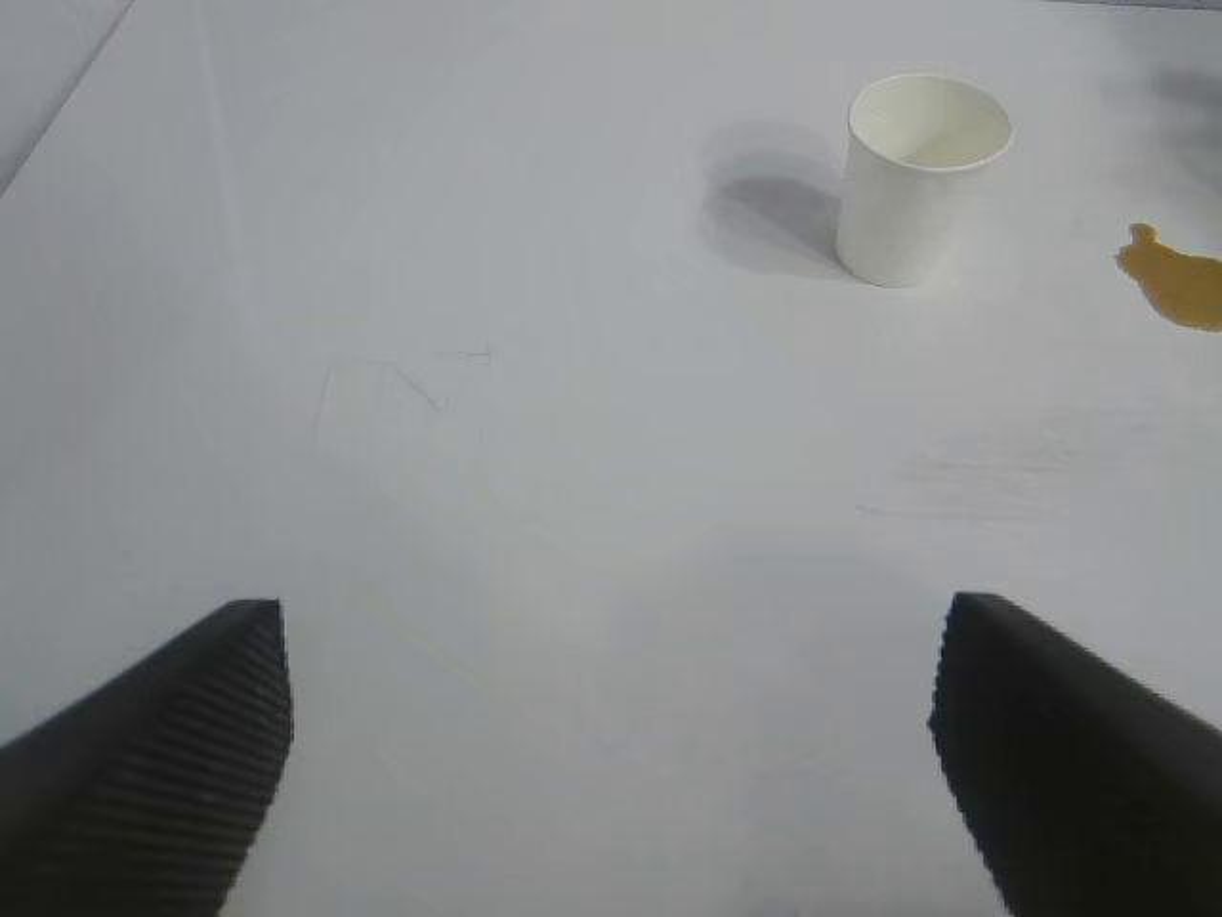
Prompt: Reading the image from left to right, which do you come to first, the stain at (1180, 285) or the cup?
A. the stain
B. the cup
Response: B.

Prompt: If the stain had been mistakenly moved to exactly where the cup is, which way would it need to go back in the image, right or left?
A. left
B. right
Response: B.

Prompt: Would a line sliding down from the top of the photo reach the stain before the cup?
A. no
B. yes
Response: A.

